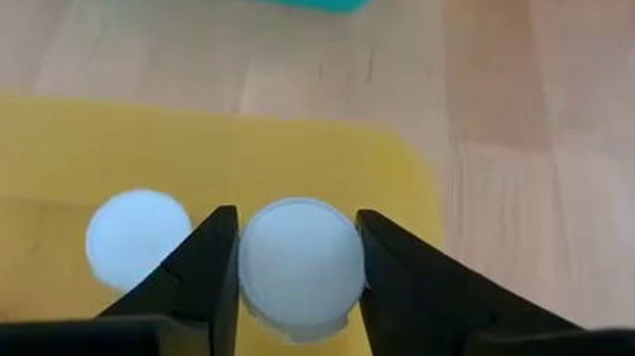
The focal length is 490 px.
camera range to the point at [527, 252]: 8.2 inches
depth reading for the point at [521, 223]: 8.4 inches
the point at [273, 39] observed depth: 9.3 inches
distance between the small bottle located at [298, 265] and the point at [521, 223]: 5.8 inches
